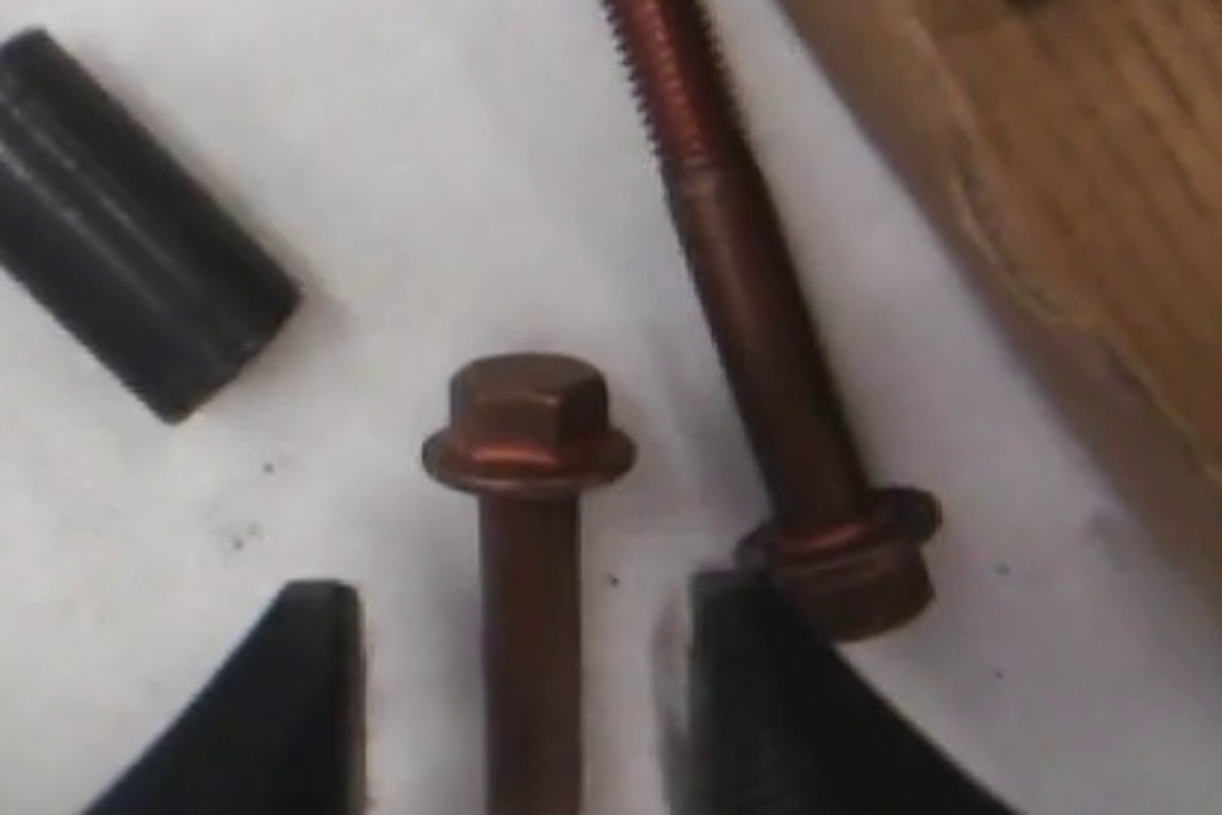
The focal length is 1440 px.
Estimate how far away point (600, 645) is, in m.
0.148
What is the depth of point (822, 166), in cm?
14.4
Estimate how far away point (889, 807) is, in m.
0.081
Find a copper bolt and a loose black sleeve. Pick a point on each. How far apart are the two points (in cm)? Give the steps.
Copper bolt: at (526, 730), depth ≈ 13.8 cm
Loose black sleeve: at (101, 225), depth ≈ 12.5 cm
Offset in the image plane ≈ 6.0 cm
Depth offset = 13.8 - 12.5 = 1.3 cm
Total distance = sqrt(offset in the image plane^2 + depth offset^2) = sqrt(6.0^2 + 1.3^2) = 6.1 cm
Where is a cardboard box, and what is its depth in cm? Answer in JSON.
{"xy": [1108, 134], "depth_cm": 14.5}
